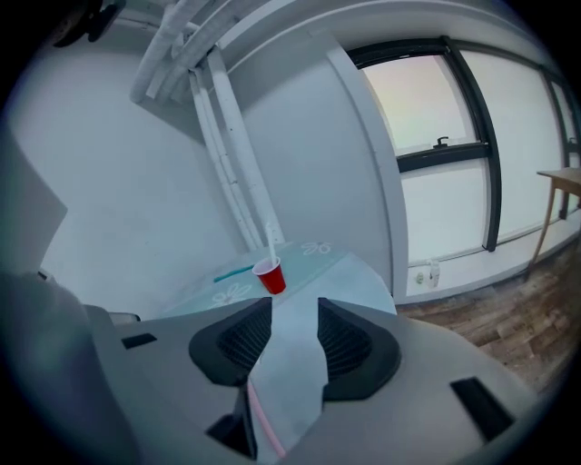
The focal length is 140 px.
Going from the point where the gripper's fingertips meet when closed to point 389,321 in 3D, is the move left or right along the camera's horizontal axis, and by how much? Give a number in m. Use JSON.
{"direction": "right", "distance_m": 0.063}

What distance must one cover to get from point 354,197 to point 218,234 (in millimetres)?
919

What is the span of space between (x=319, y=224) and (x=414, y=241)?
78.1 cm

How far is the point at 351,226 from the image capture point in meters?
0.726

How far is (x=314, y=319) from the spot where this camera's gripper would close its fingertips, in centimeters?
16.6

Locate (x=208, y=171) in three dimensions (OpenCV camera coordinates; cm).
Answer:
(-63.6, -46.3, 91.3)

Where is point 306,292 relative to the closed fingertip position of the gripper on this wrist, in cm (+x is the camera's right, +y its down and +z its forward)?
(4.2, 8.7, 19.0)

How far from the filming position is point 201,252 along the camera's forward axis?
0.797 meters

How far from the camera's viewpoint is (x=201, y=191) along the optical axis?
84.7 cm

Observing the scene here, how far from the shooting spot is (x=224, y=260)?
937 millimetres

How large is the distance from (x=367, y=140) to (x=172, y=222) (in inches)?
44.52

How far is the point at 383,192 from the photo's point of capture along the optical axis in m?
0.601

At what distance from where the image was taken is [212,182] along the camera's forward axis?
93.7 centimetres

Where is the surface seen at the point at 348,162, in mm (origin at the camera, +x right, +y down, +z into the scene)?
(281, -343, 608)

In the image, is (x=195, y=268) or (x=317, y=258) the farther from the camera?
(x=195, y=268)

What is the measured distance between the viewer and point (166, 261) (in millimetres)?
594

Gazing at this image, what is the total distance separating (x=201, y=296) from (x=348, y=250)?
77.2cm

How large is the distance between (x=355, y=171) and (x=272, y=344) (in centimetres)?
73.5

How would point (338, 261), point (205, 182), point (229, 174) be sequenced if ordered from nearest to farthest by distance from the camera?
point (338, 261)
point (229, 174)
point (205, 182)

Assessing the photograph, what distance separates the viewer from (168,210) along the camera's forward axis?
64.2 centimetres

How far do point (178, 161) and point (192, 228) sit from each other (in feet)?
1.549

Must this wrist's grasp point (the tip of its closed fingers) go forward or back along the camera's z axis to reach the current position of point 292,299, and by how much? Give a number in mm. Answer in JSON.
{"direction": "forward", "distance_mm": 187}

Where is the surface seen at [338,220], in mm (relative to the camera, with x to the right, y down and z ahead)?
(262, -62, 740)

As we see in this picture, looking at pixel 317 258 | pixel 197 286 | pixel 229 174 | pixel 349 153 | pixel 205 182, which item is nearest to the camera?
pixel 317 258

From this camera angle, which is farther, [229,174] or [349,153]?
[229,174]

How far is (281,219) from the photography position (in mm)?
861
